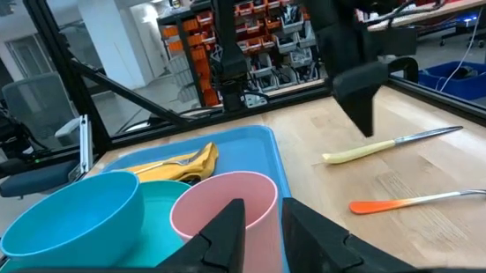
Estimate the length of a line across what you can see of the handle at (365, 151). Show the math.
Real size: about 10.5 cm
Edges: (324, 160), (393, 145)
Size in pixels = sqrt((393 - 324)^2 + (160 - 145)^2) = 71 px
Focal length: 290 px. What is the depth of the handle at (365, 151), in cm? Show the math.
Distance from the camera = focal length * real size / size in pixels = 290 * 10.5 / 71 = 42.9 cm
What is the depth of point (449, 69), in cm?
245.9
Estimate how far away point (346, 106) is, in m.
0.364
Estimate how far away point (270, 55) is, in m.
2.194
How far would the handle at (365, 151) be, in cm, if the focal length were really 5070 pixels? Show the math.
Distance from the camera = focal length * real size / size in pixels = 5070 * 10.5 / 71 = 749.8 cm
